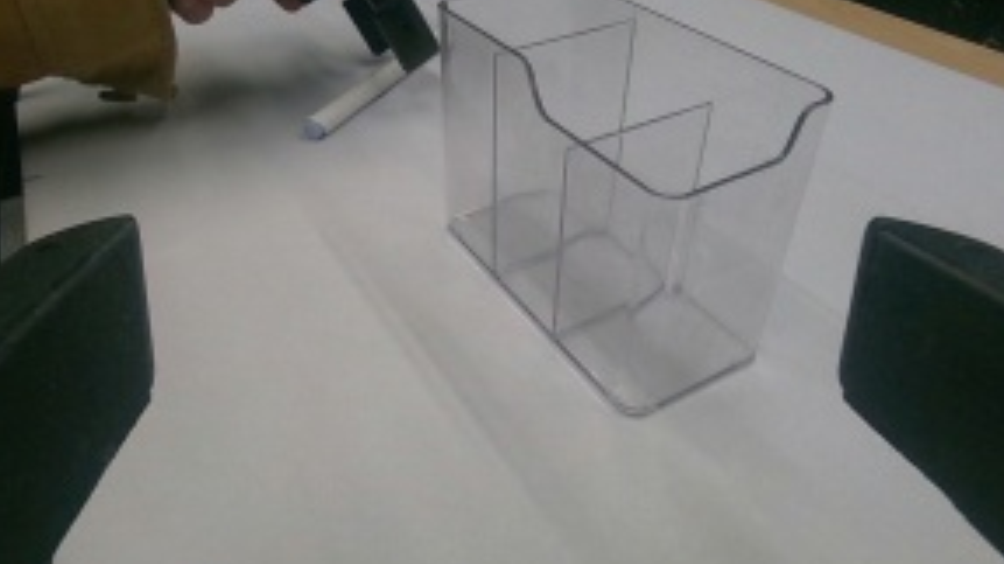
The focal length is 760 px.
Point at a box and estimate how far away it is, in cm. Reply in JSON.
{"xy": [631, 134], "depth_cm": 24.6}
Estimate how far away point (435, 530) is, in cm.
21.4
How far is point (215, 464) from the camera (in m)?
0.23
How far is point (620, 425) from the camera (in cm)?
24.4
